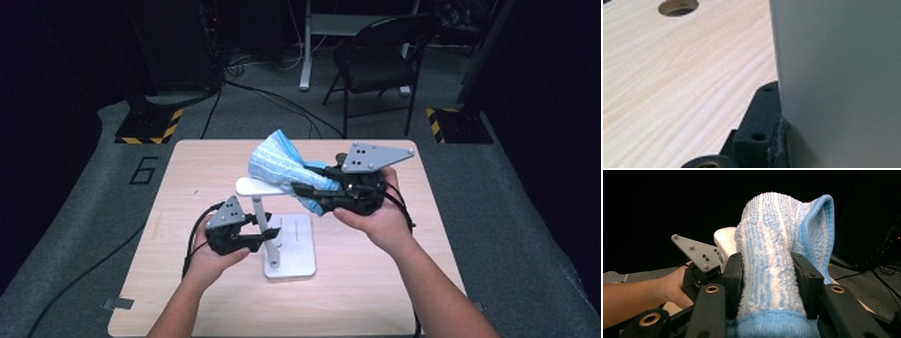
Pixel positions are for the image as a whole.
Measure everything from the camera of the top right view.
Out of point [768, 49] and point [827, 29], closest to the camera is point [827, 29].
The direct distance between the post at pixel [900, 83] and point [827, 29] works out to 1.6 centimetres.
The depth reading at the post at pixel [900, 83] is 6.1 centimetres.
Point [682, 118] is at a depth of 34.0 centimetres.
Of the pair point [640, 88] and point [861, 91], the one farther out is point [640, 88].
